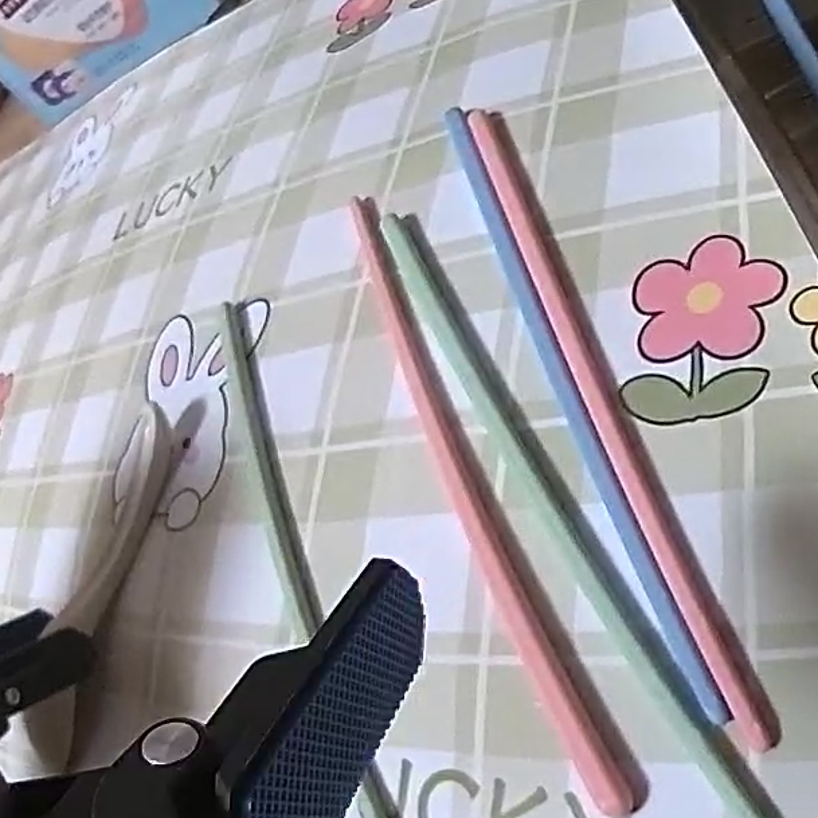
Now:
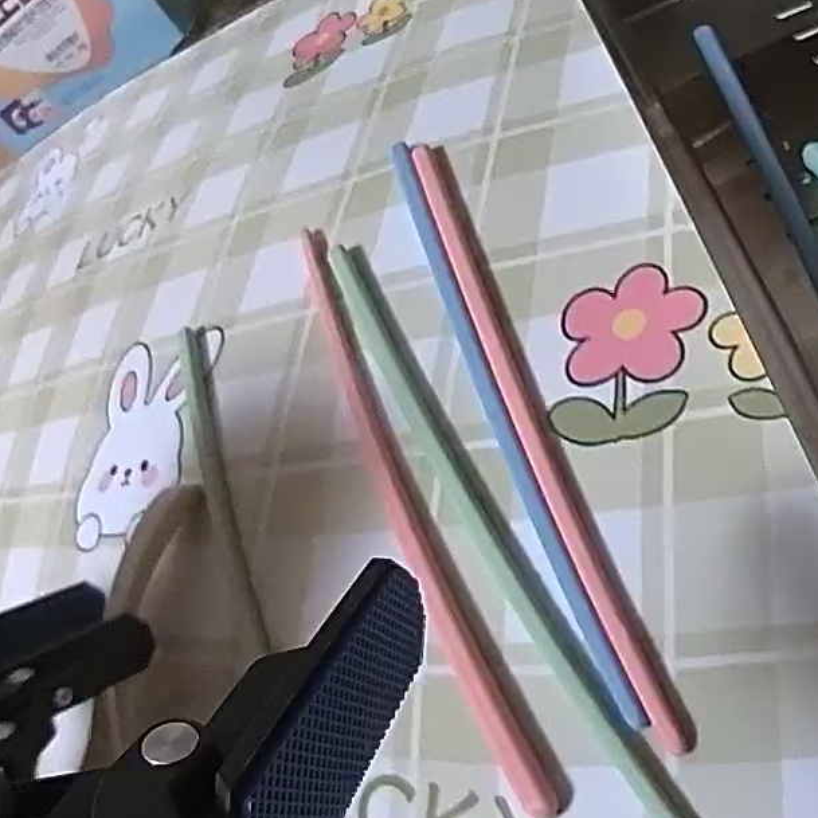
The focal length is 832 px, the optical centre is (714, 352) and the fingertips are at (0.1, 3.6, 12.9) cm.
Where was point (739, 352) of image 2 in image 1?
out of view
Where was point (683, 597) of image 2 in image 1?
[764, 585]
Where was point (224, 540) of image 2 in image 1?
[272, 522]
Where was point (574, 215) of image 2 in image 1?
[640, 184]
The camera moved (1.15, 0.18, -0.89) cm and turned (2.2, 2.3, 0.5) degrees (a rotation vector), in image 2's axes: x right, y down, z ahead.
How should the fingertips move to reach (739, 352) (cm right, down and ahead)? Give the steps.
Same point in image 1: out of view, so can't triangulate
Estimated depth ≈ 21.3 cm
Right of the camera = (x − centre x) × depth ÷ focal length = (739 − 714) × 21.3 ÷ 832 = 0.6 cm
Down from the camera = (y − centre y) × depth ÷ focal length = (352 − 352) × 21.3 ÷ 832 = 0.0 cm
From the fingertips = (right, down, depth) − fingertips = (0.6, 0.0, 21.3) − (0.1, 3.6, 12.9) = (0.5, -3.6, 8.4) cm
Between the fingers? no
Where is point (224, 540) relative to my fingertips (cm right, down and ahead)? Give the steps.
Same point in image 1: (272, 522)
Lens distortion: too large to triangulate
Estimated depth ≈ 22.7 cm
Right of the camera ≈ -15.6 cm
Down from the camera ≈ 6.0 cm
From the fingertips = (right, down, depth) − fingertips = (-15.6, 6.0, 22.7) − (0.1, 3.6, 12.9) = (-15.7, 2.4, 9.8) cm
Between the fingers? no
